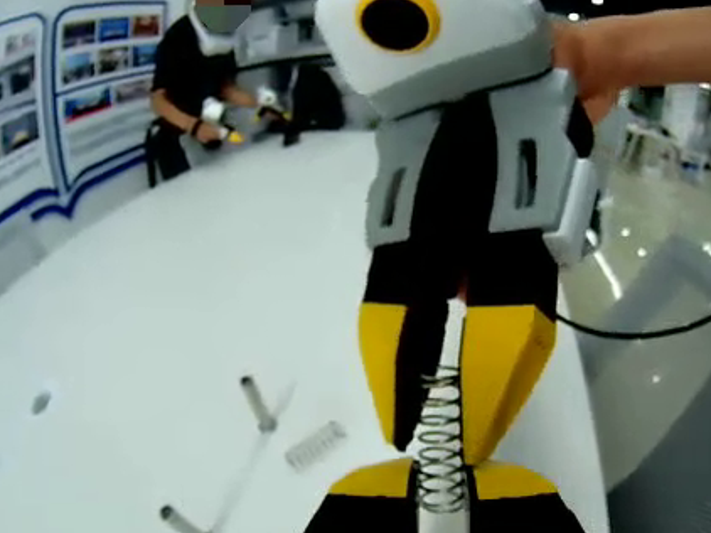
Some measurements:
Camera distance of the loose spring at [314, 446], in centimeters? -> 25.3
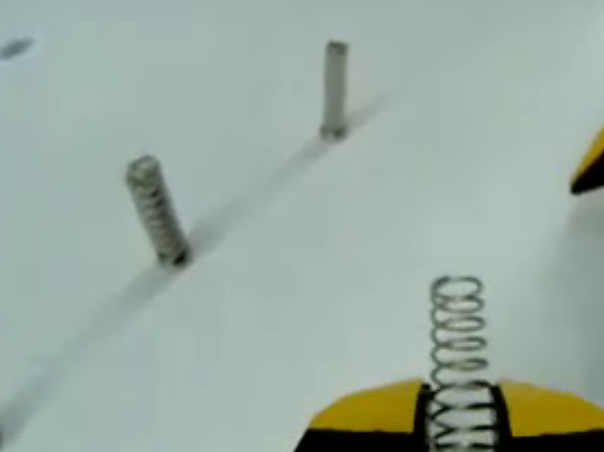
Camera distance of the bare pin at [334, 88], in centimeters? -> 25.0
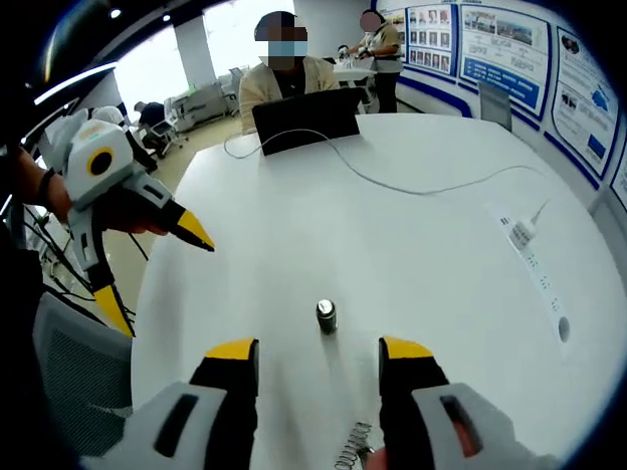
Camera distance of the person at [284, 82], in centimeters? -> 65.6
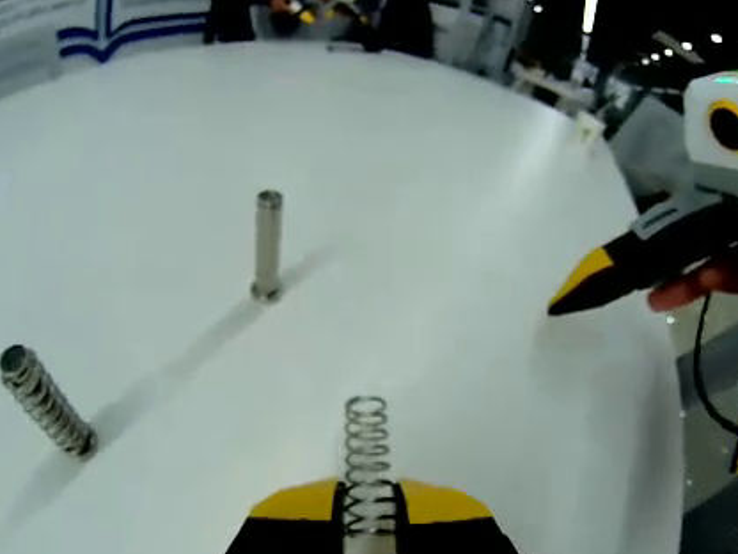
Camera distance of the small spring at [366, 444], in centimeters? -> 14.0
